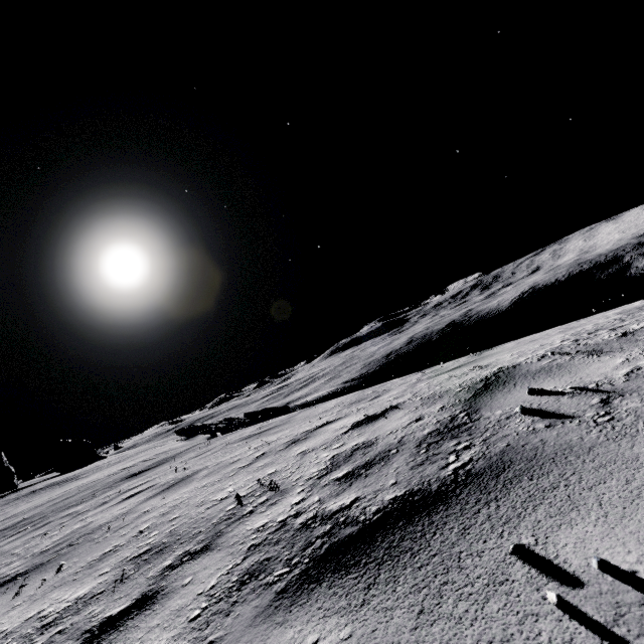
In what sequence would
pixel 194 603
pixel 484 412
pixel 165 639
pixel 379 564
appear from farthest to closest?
pixel 484 412
pixel 194 603
pixel 165 639
pixel 379 564

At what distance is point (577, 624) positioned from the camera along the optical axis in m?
0.68

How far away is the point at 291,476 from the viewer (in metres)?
2.51

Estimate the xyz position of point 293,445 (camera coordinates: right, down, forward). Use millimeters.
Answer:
(-317, 1365, 3564)

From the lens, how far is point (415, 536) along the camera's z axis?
1.18 meters

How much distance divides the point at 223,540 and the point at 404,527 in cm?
118

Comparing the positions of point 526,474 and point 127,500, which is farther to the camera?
point 127,500

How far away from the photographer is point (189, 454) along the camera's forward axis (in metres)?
8.18

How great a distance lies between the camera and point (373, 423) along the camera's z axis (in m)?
3.02

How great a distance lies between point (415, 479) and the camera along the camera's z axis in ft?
5.27

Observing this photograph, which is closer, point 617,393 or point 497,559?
point 497,559

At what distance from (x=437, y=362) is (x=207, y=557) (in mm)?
81532

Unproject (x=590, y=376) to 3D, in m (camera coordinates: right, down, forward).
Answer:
(1.60, 0.33, 1.92)

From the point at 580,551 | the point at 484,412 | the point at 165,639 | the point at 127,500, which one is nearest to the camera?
the point at 580,551

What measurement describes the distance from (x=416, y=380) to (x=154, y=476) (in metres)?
5.39

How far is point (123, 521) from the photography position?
3.47m

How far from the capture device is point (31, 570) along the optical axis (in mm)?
3121

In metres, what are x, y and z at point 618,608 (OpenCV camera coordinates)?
(0.62, 0.60, 0.67)

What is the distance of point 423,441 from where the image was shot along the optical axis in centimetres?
206

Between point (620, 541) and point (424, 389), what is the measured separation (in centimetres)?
294

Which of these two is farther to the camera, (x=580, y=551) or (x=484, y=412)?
(x=484, y=412)

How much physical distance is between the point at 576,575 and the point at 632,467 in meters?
0.50

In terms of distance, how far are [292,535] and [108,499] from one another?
5.84 m
